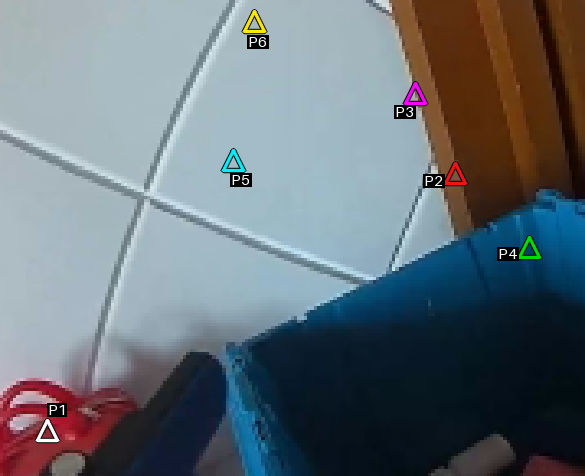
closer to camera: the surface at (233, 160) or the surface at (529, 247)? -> The surface at (529, 247).
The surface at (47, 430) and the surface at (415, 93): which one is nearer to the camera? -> The surface at (47, 430).
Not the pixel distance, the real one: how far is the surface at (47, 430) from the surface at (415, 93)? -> 28.6 inches.
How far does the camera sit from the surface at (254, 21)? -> 27.5 inches.
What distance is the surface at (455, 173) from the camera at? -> 29.0 inches.
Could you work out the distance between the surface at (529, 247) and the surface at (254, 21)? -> 19.6 inches.
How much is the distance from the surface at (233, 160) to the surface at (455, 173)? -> 13.2 inches.
